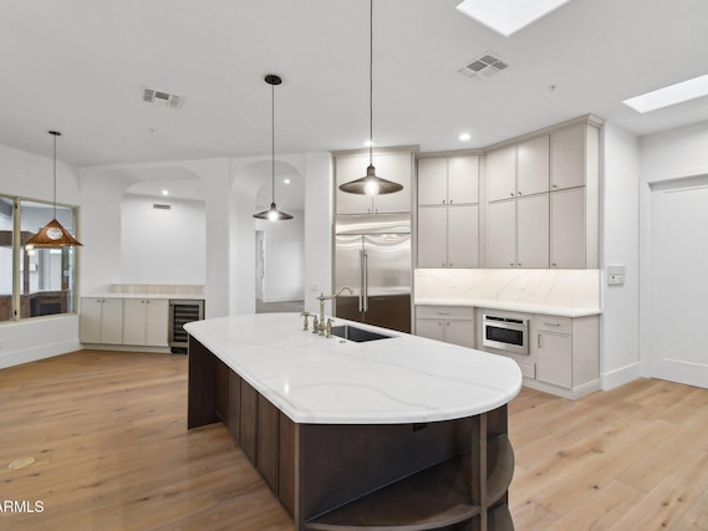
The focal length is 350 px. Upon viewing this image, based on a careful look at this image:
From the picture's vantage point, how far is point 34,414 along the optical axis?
128 inches

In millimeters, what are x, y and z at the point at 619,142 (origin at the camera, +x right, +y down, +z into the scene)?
(3023, -1404, 4059)

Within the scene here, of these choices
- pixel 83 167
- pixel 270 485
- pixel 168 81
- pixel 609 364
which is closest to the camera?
pixel 270 485

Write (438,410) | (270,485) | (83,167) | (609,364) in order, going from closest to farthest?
1. (438,410)
2. (270,485)
3. (609,364)
4. (83,167)

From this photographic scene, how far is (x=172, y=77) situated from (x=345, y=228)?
2522 mm

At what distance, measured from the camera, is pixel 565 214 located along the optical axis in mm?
3915

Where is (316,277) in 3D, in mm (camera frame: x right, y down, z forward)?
(-508, 171, 4826)

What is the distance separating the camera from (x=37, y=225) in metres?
5.23

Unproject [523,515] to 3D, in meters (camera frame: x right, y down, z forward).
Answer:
(0.93, 1.37, 1.94)

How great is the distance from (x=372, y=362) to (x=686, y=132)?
4709 millimetres

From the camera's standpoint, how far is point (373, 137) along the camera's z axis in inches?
168

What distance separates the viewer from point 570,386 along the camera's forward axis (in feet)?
11.9

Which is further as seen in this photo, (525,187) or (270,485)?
(525,187)

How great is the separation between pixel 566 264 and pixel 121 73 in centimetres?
466

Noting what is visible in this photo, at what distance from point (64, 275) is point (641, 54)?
7.48 m

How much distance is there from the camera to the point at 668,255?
418cm

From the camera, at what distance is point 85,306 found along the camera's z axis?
569 cm

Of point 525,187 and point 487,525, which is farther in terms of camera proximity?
point 525,187

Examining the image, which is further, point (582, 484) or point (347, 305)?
point (347, 305)

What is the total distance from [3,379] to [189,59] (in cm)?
442

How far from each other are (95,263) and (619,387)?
7652 mm

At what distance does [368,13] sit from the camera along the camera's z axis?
87.8 inches

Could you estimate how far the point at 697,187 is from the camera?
3973mm
